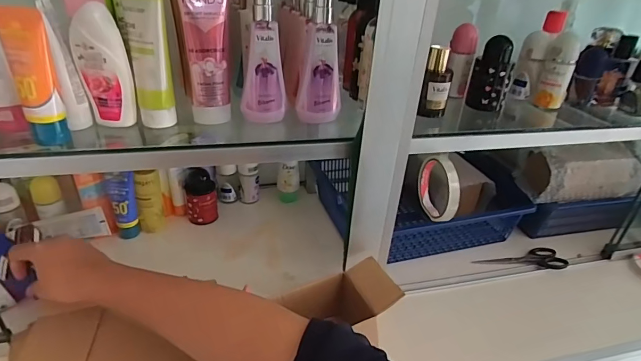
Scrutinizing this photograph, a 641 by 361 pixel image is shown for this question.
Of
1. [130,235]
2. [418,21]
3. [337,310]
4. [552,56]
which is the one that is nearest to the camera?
[418,21]

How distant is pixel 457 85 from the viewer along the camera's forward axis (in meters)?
0.609

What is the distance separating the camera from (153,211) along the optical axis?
2.136 ft

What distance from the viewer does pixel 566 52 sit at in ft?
1.819

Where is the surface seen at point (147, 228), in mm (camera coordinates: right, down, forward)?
(-295, 82, 665)

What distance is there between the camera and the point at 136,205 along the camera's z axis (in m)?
0.644

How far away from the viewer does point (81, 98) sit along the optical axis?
0.417m

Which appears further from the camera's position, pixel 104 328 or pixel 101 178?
pixel 101 178

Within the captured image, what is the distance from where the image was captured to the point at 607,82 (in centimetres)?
59.4

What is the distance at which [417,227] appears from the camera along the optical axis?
736 mm

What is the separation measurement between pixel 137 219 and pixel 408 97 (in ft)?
1.607

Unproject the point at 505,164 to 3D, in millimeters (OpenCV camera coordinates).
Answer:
(345, -30, 726)

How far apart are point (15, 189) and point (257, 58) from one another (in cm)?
45.8

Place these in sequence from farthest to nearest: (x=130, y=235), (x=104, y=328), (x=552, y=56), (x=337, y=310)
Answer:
1. (x=130, y=235)
2. (x=552, y=56)
3. (x=337, y=310)
4. (x=104, y=328)

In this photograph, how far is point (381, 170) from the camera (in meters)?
0.454

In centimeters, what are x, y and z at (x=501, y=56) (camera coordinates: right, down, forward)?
(25.0, -17.1, 53.9)

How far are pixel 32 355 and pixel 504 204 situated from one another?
763 millimetres

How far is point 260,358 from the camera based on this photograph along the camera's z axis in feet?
1.044

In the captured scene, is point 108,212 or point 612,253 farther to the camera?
point 612,253

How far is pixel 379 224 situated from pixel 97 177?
444 mm

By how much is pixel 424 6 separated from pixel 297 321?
0.310 m

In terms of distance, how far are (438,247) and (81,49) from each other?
0.599 metres
